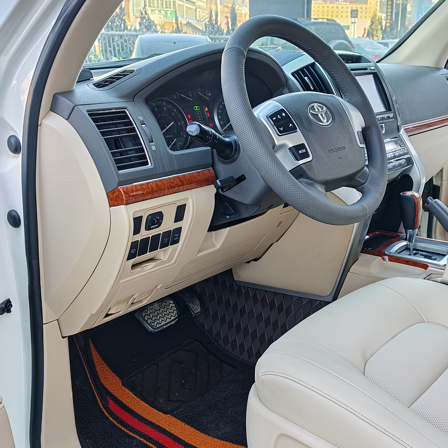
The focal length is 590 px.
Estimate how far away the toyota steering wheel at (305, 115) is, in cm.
101.4
